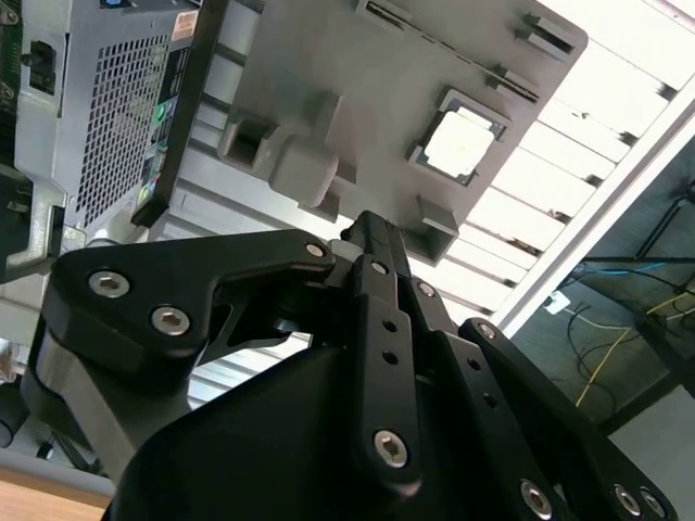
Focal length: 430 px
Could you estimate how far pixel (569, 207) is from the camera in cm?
37.6
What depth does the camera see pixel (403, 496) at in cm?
5.8
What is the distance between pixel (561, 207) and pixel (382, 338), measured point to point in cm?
34.7
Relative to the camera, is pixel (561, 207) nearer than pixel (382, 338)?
no
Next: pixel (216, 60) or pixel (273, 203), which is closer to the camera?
pixel (216, 60)
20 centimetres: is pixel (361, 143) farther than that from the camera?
yes
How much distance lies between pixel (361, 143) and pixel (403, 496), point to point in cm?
31.5
